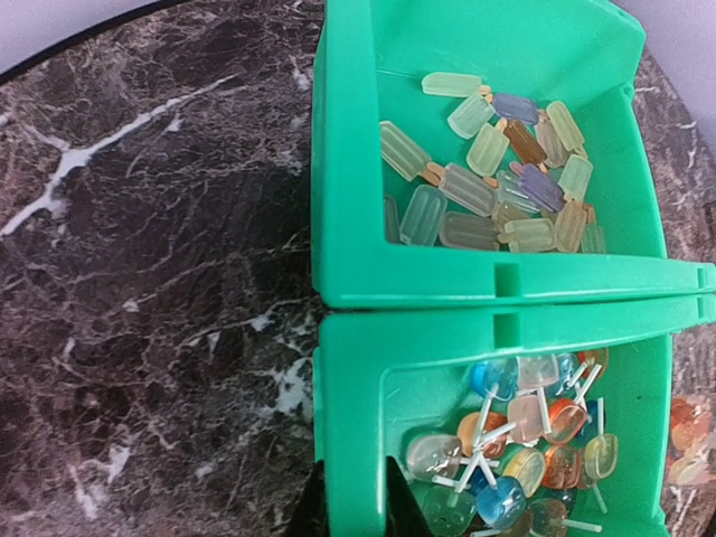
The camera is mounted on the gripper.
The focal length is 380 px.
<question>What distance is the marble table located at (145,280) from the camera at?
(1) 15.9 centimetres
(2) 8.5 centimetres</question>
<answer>1</answer>
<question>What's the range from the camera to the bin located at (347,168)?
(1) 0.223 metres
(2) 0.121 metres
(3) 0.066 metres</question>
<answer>3</answer>
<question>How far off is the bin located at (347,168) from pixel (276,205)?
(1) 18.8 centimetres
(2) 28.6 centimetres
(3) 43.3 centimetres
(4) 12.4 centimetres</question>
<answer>4</answer>
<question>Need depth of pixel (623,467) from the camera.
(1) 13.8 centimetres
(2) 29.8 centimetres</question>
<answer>1</answer>
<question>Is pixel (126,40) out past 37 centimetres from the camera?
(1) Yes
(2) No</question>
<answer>2</answer>
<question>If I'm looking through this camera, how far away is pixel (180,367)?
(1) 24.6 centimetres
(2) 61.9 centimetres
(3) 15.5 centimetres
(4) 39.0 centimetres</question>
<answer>3</answer>
